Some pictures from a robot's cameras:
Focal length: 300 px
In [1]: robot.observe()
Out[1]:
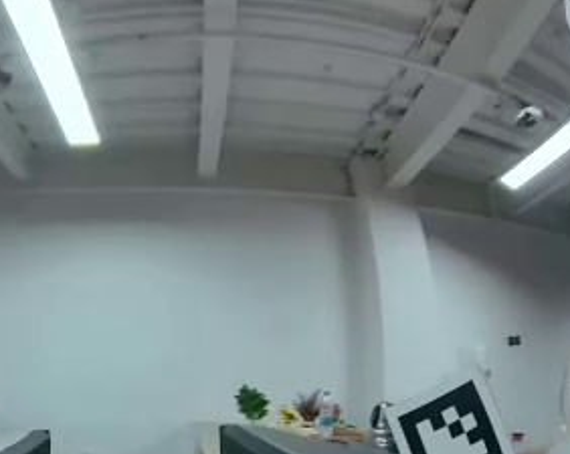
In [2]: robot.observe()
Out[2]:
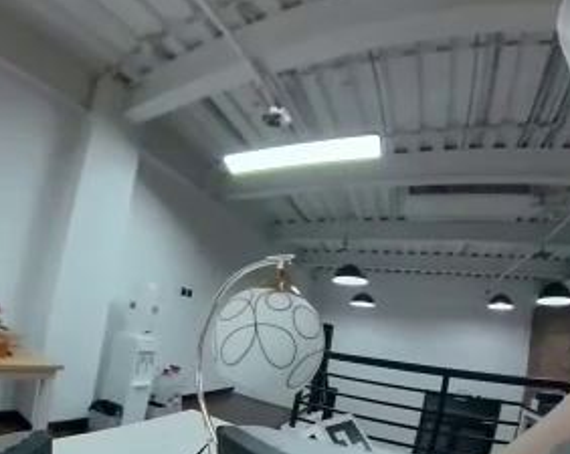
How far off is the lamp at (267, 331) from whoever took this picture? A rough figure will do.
about 1 foot
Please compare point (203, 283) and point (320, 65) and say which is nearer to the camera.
point (320, 65)
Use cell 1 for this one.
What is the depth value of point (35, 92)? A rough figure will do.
about 6 feet
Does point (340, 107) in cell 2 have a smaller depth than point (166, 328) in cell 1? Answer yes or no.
no
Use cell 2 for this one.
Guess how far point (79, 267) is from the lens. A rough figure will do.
about 6 feet
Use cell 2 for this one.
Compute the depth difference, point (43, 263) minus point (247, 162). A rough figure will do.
about -3 feet
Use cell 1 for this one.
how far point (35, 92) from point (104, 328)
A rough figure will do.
about 6 feet
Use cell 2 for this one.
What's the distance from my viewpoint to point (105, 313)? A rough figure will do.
about 7 feet
